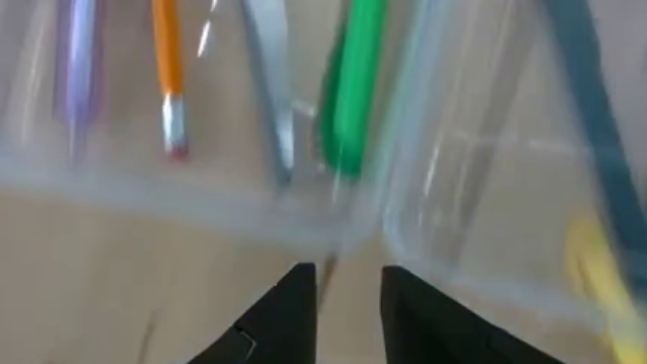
If I'm looking into the lens and want the orange pencil at (x=164, y=36) moved next to the green marker at (x=349, y=75), do I move it to my left or right?
[a] left [b] right
=> [a]
To approach the orange pencil at (x=164, y=36) from the side facing the green marker at (x=349, y=75), do I come in from the left or right, in the camera view?
[a] left [b] right
=> [b]
